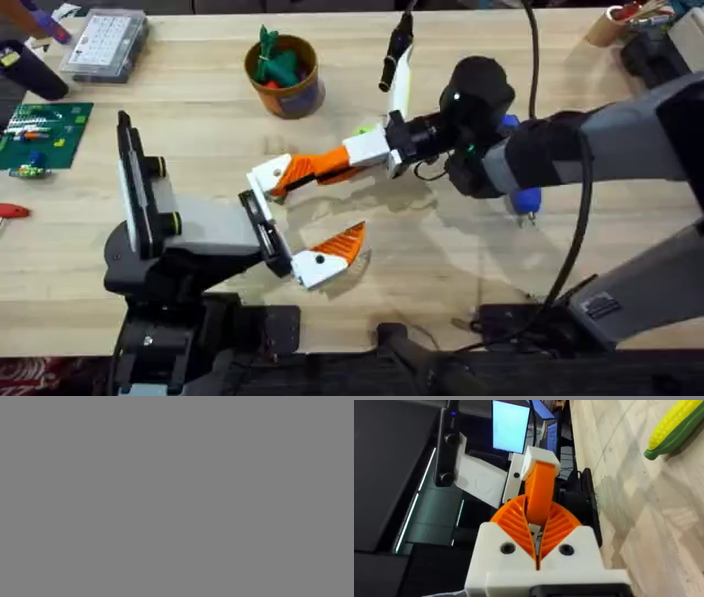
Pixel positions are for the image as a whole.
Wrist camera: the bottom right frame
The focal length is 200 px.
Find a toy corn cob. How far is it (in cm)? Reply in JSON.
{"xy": [677, 427], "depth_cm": 20.9}
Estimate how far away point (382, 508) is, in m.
2.135
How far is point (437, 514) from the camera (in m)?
4.002
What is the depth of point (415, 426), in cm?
267.7
